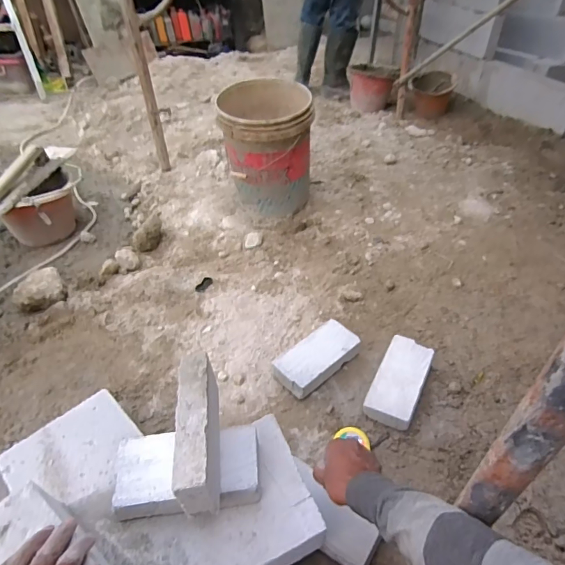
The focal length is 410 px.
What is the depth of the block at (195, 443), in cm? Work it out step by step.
Edges: (196, 352), (196, 514)
Physical size ≈ 22.4 cm
Apparent size = 514 - 352 = 162 px
Distance from the camera = focal length * physical size / apparent size = 410 * 22.4 / 162 = 56.7 cm
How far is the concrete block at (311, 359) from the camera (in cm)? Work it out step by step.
Edges: (282, 385), (349, 330)
Physical size ≈ 20.1 cm
Apparent size = sqrt((349 - 282)^2 + (385 - 330)^2) = 87 px
Distance from the camera = focal length * physical size / apparent size = 410 * 20.1 / 87 = 94.7 cm
